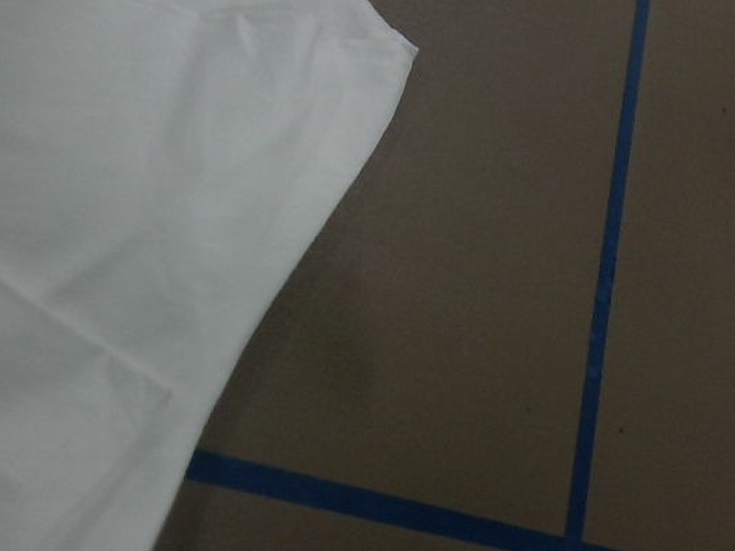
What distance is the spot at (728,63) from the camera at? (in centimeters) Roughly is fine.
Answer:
39 cm.
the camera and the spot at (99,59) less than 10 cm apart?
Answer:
No.
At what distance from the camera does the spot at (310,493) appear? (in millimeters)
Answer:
224 mm.
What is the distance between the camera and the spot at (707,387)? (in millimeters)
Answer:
327 mm.
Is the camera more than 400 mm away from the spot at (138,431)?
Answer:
No.
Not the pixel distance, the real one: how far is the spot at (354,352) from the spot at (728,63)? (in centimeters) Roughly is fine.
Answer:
32 cm.
